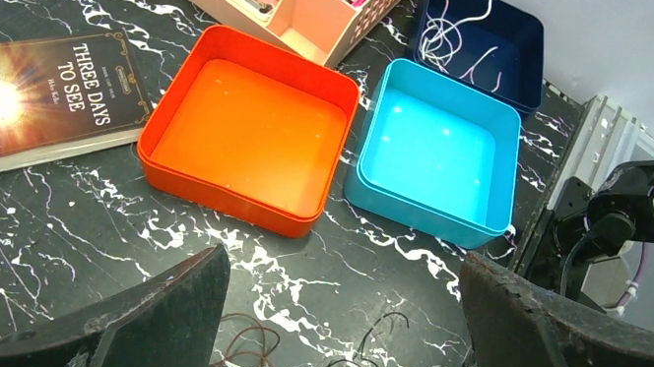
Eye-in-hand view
Query: Is the gripper's right side, from the camera's view, the side facing the book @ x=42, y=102?
Result: no
Query: Would an arrow drawn from the gripper pointing toward the book aim to the right or left?
Result: left
